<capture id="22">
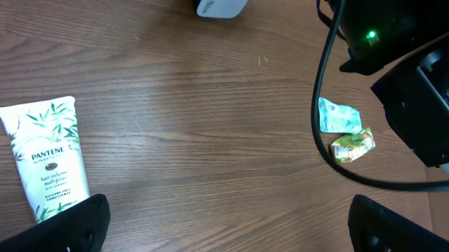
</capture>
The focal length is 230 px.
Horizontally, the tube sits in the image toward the left.
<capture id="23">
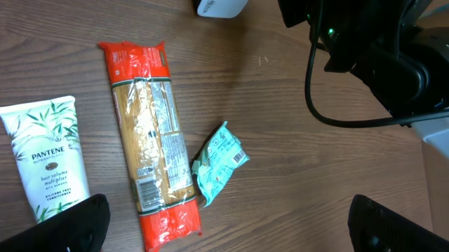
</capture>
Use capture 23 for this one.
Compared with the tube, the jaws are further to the right in the image.
